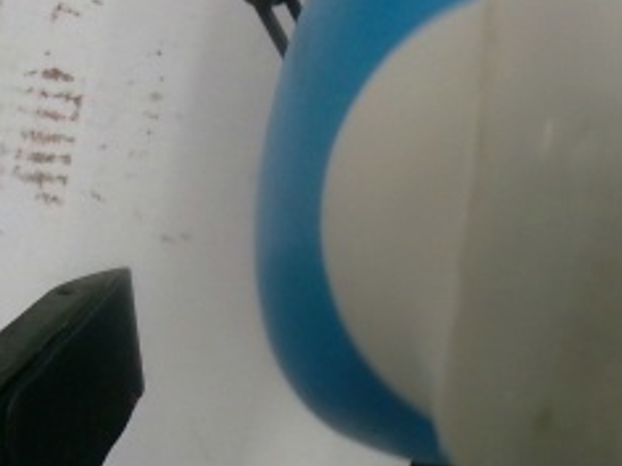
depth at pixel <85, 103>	31 cm
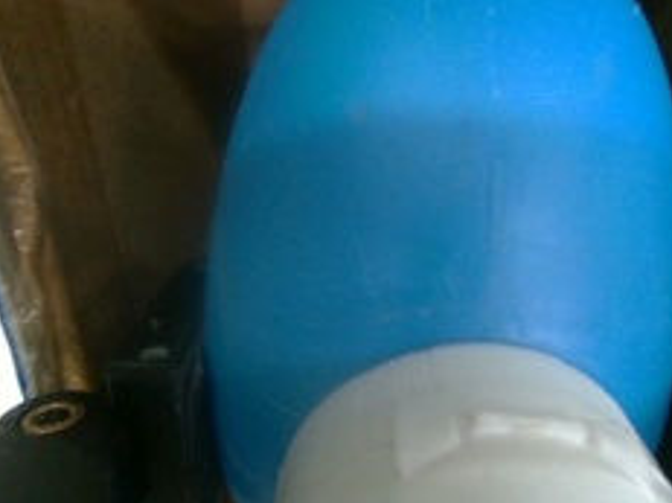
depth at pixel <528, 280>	6 cm
